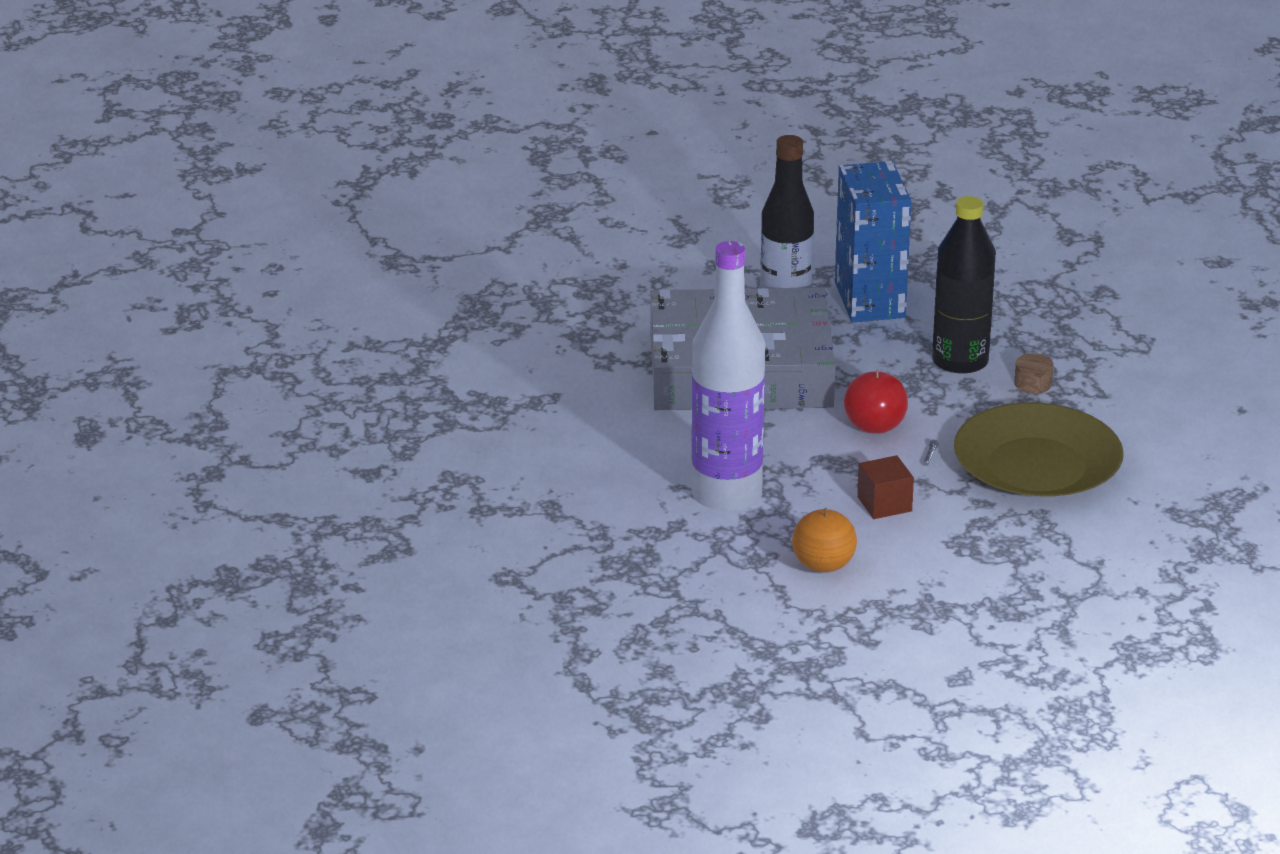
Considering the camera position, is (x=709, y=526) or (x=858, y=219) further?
(x=858, y=219)

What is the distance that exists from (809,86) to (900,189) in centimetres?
58.4

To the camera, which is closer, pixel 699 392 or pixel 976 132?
pixel 699 392

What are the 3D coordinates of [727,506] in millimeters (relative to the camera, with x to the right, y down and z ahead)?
(93, 85, 3503)

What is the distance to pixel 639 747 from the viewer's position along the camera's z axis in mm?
3174

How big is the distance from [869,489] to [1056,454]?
0.237 metres

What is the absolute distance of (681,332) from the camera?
3.698 metres

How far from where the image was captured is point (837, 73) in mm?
4346

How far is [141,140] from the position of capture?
4197 millimetres

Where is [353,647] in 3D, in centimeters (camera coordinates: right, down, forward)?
(-28.8, 22.1, 330.8)

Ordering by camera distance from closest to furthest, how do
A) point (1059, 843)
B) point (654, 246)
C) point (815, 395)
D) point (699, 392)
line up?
point (1059, 843) → point (699, 392) → point (815, 395) → point (654, 246)

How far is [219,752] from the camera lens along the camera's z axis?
3.169 meters

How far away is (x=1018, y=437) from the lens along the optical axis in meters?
3.613

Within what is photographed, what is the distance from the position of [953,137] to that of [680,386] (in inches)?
28.64

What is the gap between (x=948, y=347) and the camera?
3718 mm

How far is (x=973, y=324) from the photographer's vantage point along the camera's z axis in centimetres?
369.7

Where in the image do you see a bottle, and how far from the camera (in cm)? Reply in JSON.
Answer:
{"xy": [787, 222], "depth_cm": 373.4}

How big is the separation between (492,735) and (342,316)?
803 millimetres
